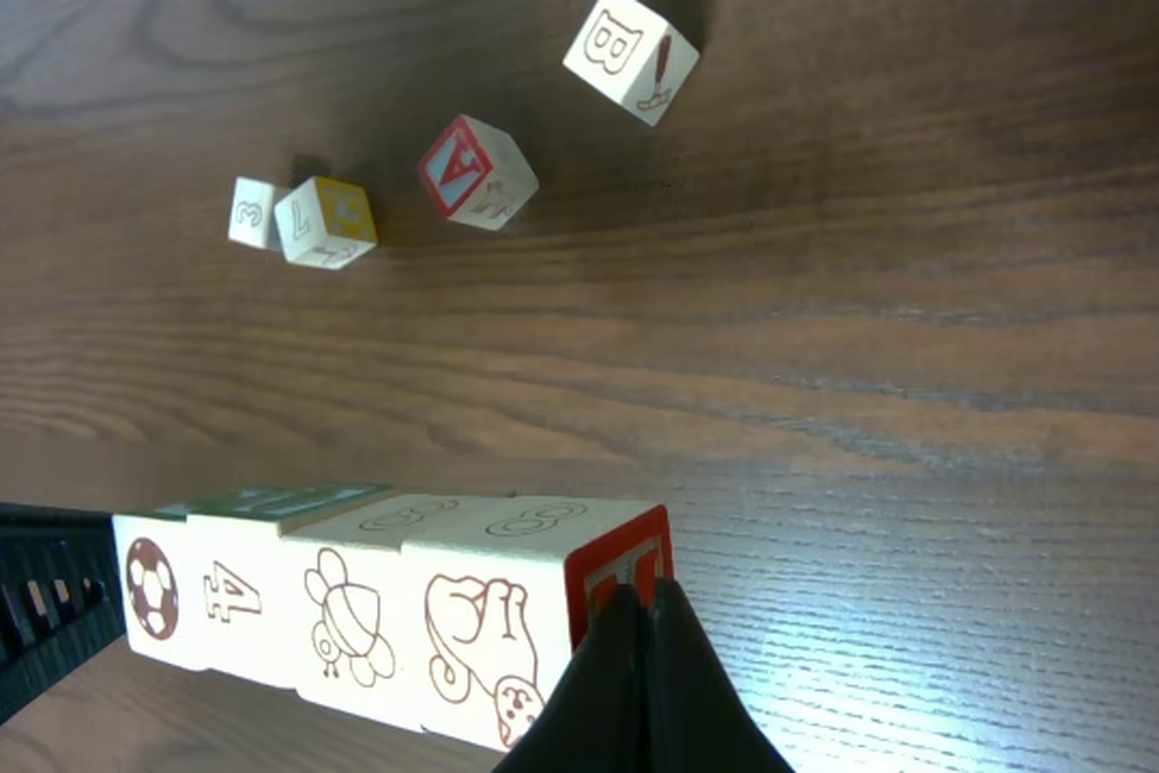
Let's figure out how wide the white block near (477, 174) is. Answer in cm.
3.9
